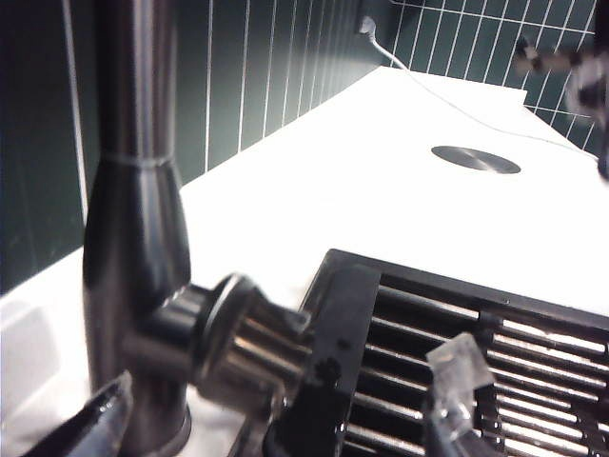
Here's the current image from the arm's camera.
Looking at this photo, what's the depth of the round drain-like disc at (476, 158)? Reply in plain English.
About 84 centimeters from the camera.

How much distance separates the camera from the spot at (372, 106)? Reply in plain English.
Somewhere near 118 centimeters.

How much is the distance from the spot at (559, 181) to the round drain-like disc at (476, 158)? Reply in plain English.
The distance is about 15 centimeters.

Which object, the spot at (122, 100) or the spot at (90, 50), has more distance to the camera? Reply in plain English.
That's the spot at (90, 50).

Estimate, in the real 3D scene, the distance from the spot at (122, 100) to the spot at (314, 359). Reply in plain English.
19 centimeters or so.

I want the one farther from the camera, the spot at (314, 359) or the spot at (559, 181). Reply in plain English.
The spot at (559, 181) is farther.

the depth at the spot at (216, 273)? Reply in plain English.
It's roughly 35 centimeters from the lens.

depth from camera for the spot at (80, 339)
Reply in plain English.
It's roughly 25 centimeters from the lens.

